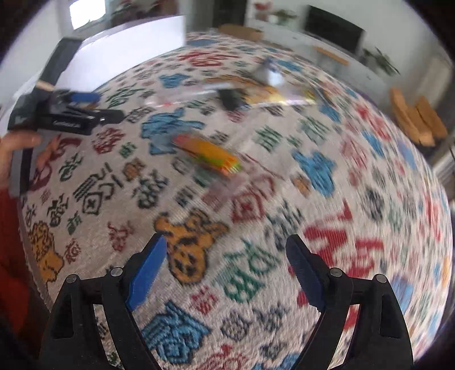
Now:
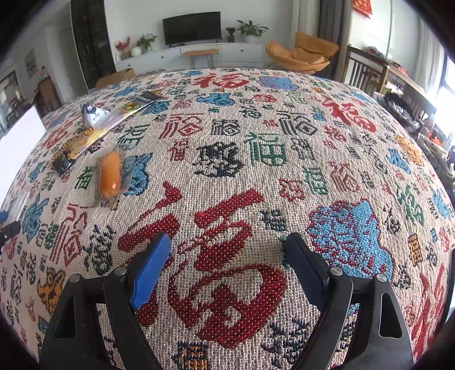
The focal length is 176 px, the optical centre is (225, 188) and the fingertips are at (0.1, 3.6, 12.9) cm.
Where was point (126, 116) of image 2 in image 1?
[306, 101]
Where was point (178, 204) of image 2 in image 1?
[349, 223]
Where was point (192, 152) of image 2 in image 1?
[361, 185]
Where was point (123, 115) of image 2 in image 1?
[302, 98]
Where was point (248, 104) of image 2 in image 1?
[391, 165]
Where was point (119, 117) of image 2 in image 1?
[298, 96]
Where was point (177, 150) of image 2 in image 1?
[353, 176]
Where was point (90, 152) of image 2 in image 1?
[270, 112]
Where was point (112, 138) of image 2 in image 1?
[292, 114]
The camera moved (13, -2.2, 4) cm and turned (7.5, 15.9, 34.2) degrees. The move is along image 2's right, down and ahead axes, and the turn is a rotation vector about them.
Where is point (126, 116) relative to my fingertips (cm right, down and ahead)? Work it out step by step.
In image 1: (306, 101)
Lens distortion: too large to triangulate
Depth ≈ 23.3 cm
Right of the camera ≈ -15.8 cm
Down from the camera ≈ -11.6 cm
Offset = (right, down, depth) - fingertips = (-15.8, -11.6, 23.3) - (0.1, 3.6, 12.9) = (-15.9, -15.2, 10.4) cm
If I closed now, would that point be between the fingertips? no
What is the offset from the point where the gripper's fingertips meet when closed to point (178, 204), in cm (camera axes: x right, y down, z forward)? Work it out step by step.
In image 1: (349, 223)
Lens distortion: too large to triangulate
Depth ≈ 13.8 cm
Right of the camera = (x - centre x) * depth / focal length = (178 - 225) * 13.8 / 176 = -3.7 cm
Down from the camera = (y - centre y) * depth / focal length = (204 - 188) * 13.8 / 176 = 1.3 cm
Offset = (right, down, depth) - fingertips = (-3.7, 1.3, 13.8) - (0.1, 3.6, 12.9) = (-3.8, -2.3, 0.9) cm
If I closed now, would that point be between the fingertips? no
